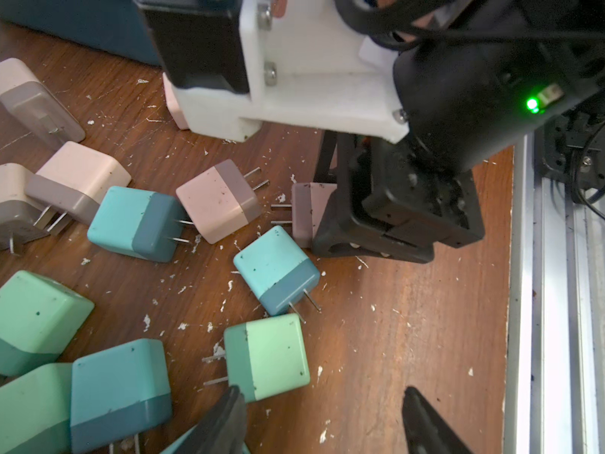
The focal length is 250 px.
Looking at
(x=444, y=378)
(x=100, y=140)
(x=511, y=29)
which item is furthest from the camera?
(x=100, y=140)

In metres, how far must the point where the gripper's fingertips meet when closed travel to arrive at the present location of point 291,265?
0.082

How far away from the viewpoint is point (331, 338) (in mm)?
172

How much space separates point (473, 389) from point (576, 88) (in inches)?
6.83

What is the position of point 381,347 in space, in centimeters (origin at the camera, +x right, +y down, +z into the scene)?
(5.6, 8.0, 17.1)

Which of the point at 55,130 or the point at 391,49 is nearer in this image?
the point at 391,49

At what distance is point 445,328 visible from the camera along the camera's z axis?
0.580 feet

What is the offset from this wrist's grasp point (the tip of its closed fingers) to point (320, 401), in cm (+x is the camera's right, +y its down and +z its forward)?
(0.5, 4.8, 6.6)

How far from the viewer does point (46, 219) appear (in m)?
0.190

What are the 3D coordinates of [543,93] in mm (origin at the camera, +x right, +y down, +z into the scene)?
(73, -38, 75)

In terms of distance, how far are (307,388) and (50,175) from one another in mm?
217

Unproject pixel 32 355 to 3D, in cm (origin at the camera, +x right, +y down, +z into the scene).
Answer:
(-15.0, 6.7, 14.7)

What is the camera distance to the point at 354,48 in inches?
3.69

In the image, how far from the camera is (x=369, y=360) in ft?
0.549

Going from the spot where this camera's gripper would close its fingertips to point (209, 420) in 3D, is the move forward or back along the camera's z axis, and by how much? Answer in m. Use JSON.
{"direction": "back", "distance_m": 0.019}

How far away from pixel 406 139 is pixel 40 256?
9.81 inches

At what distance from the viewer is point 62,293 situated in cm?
15.9

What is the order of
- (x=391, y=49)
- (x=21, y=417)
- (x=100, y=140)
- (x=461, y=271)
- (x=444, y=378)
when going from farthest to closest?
(x=100, y=140)
(x=461, y=271)
(x=444, y=378)
(x=21, y=417)
(x=391, y=49)

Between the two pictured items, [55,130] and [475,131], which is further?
[55,130]

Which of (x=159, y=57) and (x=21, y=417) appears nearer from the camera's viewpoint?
(x=159, y=57)

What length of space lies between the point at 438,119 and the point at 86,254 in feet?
0.769

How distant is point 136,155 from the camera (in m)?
0.226

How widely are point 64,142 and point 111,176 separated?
5.9 cm

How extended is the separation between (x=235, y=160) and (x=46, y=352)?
0.168 meters

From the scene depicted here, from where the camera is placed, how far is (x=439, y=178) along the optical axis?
108 millimetres

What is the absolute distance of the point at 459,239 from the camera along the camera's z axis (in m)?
0.112

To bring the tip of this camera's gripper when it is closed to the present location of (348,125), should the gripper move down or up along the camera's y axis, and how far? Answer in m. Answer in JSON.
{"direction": "up", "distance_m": 0.093}
